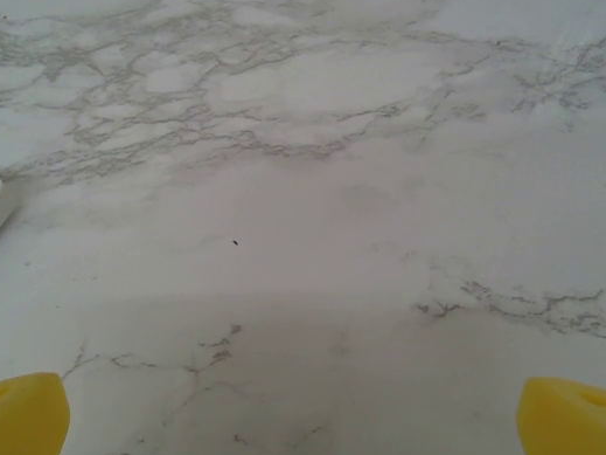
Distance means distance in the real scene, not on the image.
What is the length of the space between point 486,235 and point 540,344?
4.5cm

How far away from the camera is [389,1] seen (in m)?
0.285

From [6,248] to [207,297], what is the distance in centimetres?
8.8

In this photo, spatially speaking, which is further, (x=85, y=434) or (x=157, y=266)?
(x=157, y=266)

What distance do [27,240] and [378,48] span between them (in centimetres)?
20.1

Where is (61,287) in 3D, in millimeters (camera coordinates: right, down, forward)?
(-92, 23, 171)

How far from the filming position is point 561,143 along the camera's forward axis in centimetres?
21.2

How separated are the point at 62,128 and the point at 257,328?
14.7 cm

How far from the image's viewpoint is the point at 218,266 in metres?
0.176

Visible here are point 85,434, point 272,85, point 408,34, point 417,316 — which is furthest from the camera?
point 408,34

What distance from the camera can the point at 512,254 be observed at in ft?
0.583

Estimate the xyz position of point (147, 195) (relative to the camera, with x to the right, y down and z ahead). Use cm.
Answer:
(-6.7, -1.4, 19.7)

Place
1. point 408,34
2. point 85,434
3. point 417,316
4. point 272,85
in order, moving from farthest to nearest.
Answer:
1. point 408,34
2. point 272,85
3. point 417,316
4. point 85,434

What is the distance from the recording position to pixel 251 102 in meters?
0.231

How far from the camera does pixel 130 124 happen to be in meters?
0.223

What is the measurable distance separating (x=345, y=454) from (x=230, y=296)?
65 millimetres

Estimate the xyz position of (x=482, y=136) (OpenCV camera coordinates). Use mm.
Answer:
(84, -42, 215)

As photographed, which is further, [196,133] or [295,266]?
[196,133]

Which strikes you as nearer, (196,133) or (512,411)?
(512,411)

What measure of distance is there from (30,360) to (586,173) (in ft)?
0.761

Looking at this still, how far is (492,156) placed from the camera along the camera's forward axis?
20.8 cm

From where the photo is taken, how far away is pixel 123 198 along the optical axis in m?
0.196

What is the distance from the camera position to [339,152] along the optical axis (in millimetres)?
210
